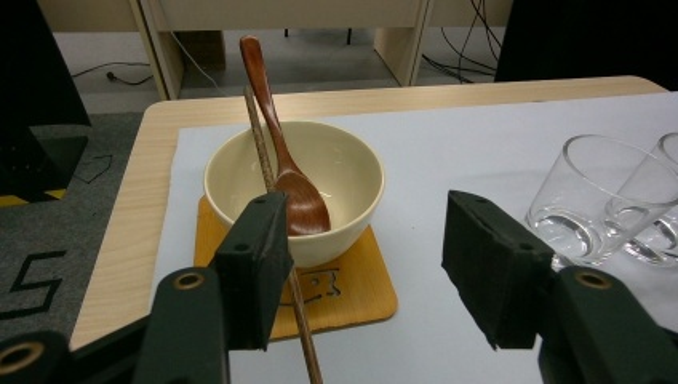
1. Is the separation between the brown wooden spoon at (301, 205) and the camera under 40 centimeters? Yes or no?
Yes.
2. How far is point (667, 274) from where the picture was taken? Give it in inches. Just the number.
10.9
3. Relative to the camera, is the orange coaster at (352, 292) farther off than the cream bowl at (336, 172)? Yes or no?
No.
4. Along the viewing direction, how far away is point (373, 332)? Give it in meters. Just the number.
0.231
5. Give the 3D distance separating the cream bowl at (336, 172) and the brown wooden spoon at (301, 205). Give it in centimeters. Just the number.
5.6
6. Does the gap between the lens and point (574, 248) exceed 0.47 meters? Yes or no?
No.
